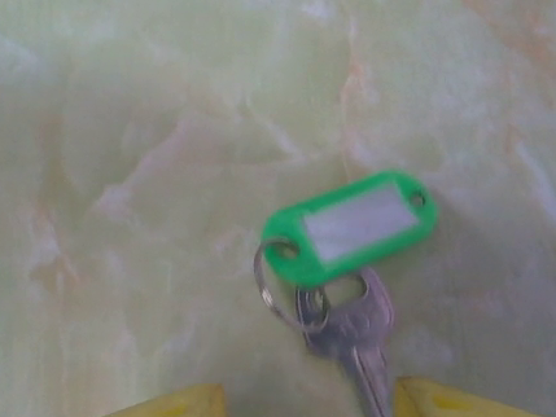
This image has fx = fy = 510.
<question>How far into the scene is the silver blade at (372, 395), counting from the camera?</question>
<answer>Looks like 0.121 metres.</answer>
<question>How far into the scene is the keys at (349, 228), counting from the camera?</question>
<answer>Looks like 0.127 metres.</answer>
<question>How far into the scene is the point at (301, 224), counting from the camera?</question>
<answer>Looks like 0.126 metres.</answer>
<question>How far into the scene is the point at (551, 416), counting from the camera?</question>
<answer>Looks like 0.126 metres.</answer>
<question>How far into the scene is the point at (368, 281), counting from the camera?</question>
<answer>Looks like 0.129 metres.</answer>
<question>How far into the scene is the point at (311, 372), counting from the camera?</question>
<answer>Looks like 0.120 metres.</answer>
